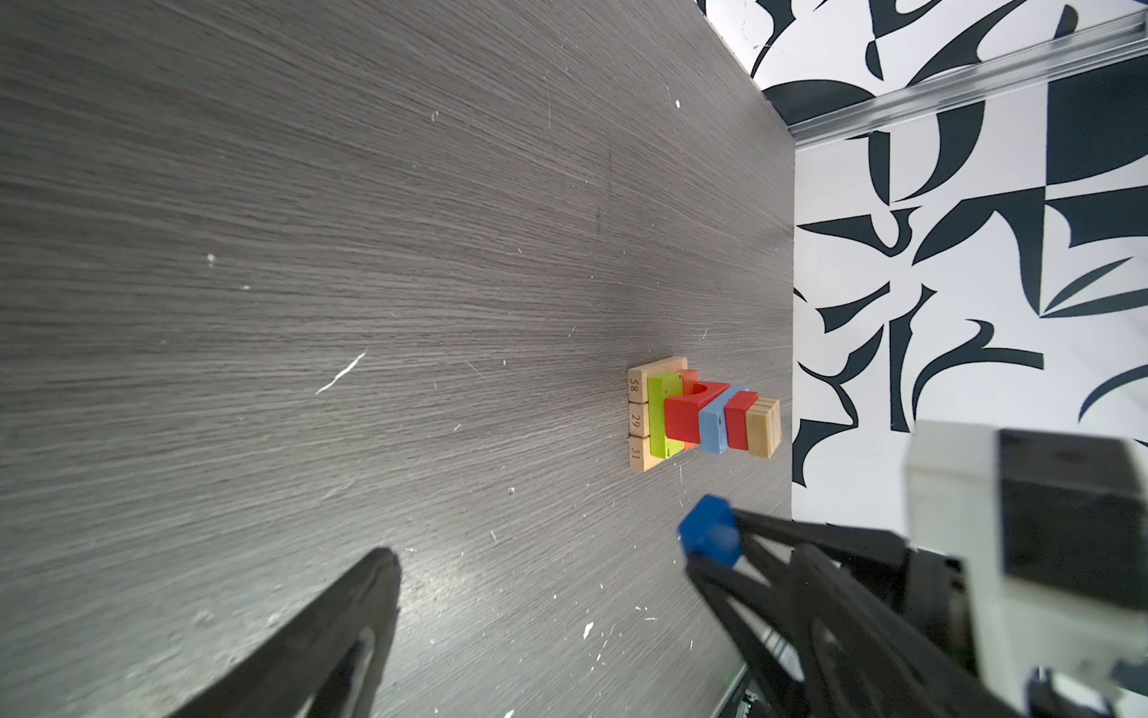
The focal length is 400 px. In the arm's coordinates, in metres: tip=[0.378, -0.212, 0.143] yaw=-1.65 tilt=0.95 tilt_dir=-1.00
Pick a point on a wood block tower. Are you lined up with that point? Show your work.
Wood block tower: at (702, 413)
Going straight down, the gripper lands at: (371, 476)
Error right in the picture ~ 0.192 m
Error up in the picture ~ 0.013 m
Picture right, in the arm's axes = (cos(yaw), sin(yaw)) = (cos(-1.65), sin(-1.65)) = (-0.079, -0.997)
Picture up, in the arm's axes = (-sin(yaw), cos(yaw)) = (0.997, -0.079)
Move = error right * picture right + error up * picture up = 0.192 * (-0.079, -0.997) + 0.013 * (0.997, -0.079) = (-0.002, -0.192) m
Target = tip + move = (0.378, -0.212) + (-0.002, -0.192) = (0.376, -0.404) m
Distance to move = sqrt((-0.002)**2 + (-0.192)**2) = 0.192 m
Lined up (within 0.02 m)? 0.192 >= 0.02, so no
